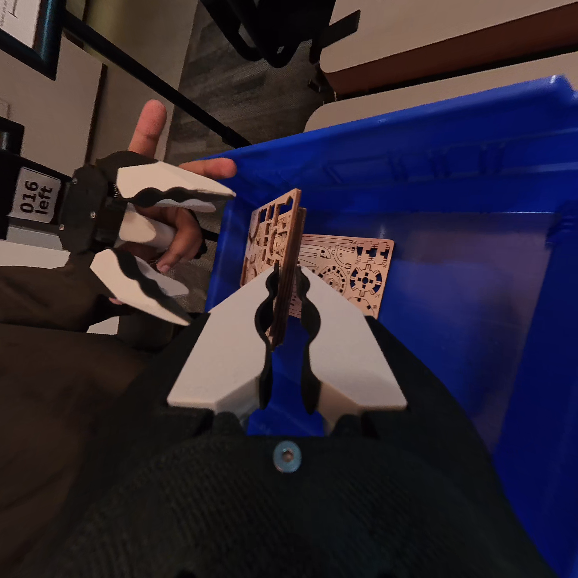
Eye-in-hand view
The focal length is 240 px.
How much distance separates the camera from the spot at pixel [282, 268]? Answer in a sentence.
From where the picture was taken, the spot at pixel [282, 268] is about 0.144 meters away.
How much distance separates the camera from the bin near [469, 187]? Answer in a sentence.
From where the picture was taken, the bin near [469, 187] is about 0.150 meters away.
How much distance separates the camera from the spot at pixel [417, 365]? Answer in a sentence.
From where the picture was taken, the spot at pixel [417, 365] is about 0.074 meters away.
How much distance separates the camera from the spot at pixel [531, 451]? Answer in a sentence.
From where the picture was taken, the spot at pixel [531, 451] is about 0.123 meters away.
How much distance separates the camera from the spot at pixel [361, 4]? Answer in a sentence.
From where the picture was taken, the spot at pixel [361, 4] is about 0.242 meters away.
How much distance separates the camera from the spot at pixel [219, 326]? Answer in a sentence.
From where the picture was taken, the spot at pixel [219, 326] is about 0.088 meters away.
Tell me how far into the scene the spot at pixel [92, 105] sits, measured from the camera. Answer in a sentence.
The range from the camera to the spot at pixel [92, 105] is 3.525 meters.
